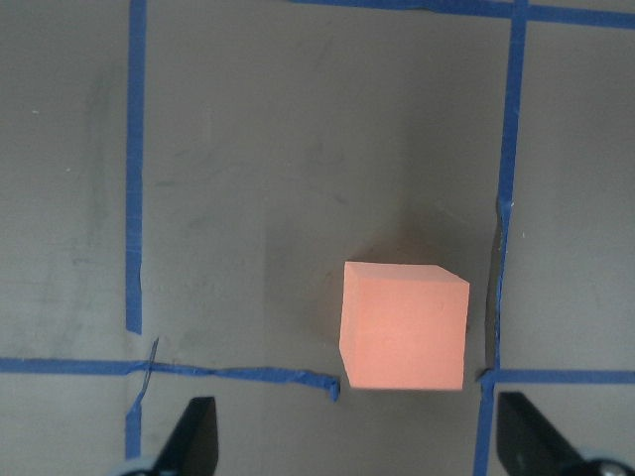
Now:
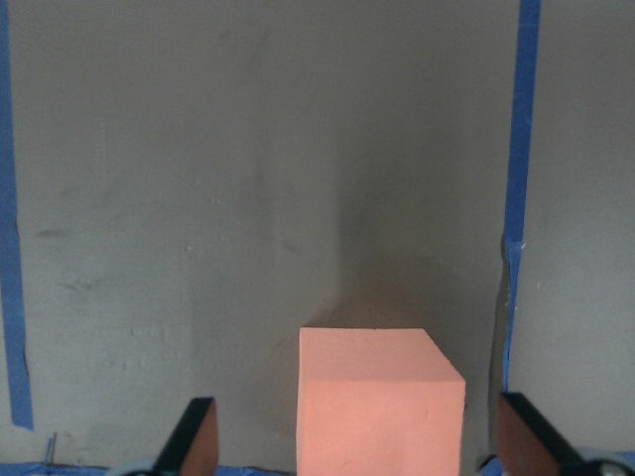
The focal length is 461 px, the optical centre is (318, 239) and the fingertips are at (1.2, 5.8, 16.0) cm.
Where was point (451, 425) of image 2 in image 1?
[460, 315]
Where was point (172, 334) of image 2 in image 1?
[250, 263]
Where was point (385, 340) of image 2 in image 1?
[410, 268]
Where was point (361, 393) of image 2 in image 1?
[397, 288]
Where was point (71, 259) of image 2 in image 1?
[180, 204]
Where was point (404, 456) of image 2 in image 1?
[426, 335]
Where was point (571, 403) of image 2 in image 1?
[548, 327]
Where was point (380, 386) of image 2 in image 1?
[410, 283]
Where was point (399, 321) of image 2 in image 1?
[419, 259]
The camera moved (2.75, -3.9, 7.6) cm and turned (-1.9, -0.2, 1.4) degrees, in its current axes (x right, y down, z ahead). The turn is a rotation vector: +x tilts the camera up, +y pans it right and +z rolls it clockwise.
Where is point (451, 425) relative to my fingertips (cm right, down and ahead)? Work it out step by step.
Same point in image 1: (460, 315)
Lens distortion: small
Without the rotation = (460, 315) rotated by (1.9, 0.2, -1.4) degrees = (463, 296)
Disparity in y = 296 - 425 = -129 px
Pixels from centre = 296 - 239 = 57 px
Depth = (focal length · move down - pixels from centre · move ahead) / disparity = (461 · (-3.9) - 57 · 7.6) / (-129) = (-1797.9 - 433.2) / (-129) = -2231.1 / (-129) = 17.3 cm
Right of the camera = (x - centre x) · depth / focal length = (451 - 318) · 17.3 / 461 = 5.0 cm
Down from the camera = (y - centre y) · depth / focal length = (425 - 239) · 17.3 / 461 = 7.0 cm
From the fingertips = (right, down, depth) - fingertips = (5.0, 7.0, 17.3) - (1.2, 5.8, 16.0) = (3.8, 1.2, 1.3) cm
Would closing now pinch that exact spot? maybe
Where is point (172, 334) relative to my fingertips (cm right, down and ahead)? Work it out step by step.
Same point in image 1: (250, 263)
Lens distortion: small
Without the rotation = (250, 263) rotated by (1.9, 0.2, -1.4) degrees = (252, 249)
Disparity in y = 249 - 334 = -85 px
Pixels from centre = 249 - 239 = 10 px
Depth = (focal length · move down - pixels from centre · move ahead) / disparity = (461 · (-3.9) - 10 · 7.6) / (-85) = (-1797.9 - 76) / (-85) = -1873.9 / (-85) = 22.0 cm
Right of the camera = (x - centre x) · depth / focal length = (172 - 318) · 22.0 / 461 = -7.0 cm
Down from the camera = (y - centre y) · depth / focal length = (334 - 239) · 22.0 / 461 = 4.5 cm
From the fingertips = (right, down, depth) - fingertips = (-7.0, 4.5, 22.0) - (1.2, 5.8, 16.0) = (-8.2, -1.3, 6.0) cm
Would closing now pinch that exact spot? no
